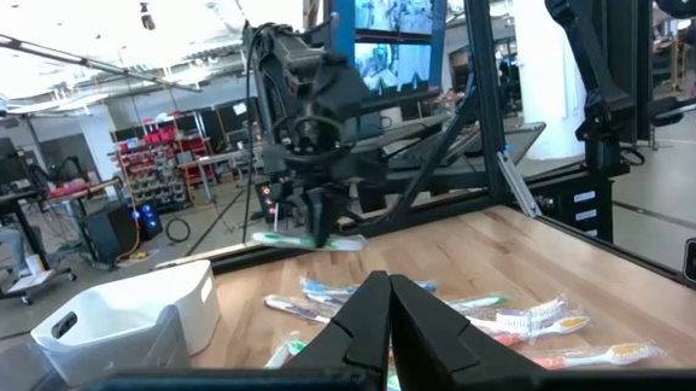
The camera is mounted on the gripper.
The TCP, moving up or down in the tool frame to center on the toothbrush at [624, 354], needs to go 15.6 cm down.
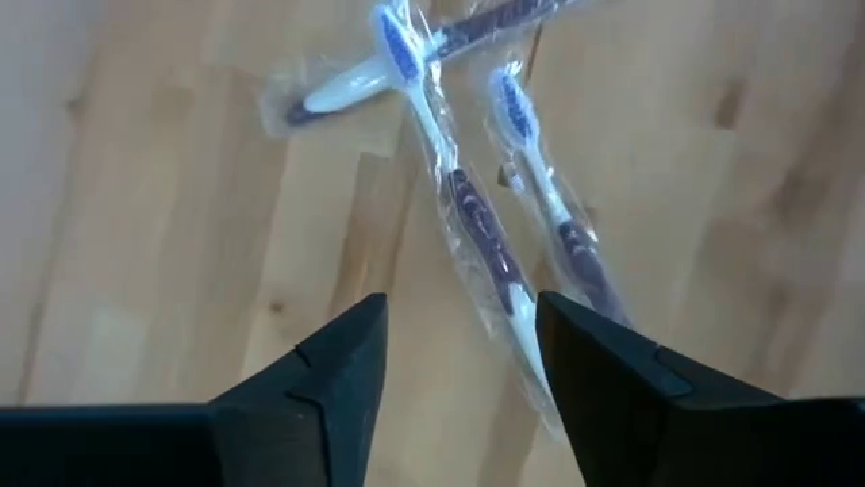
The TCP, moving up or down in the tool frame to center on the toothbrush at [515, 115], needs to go 4.0 cm up.
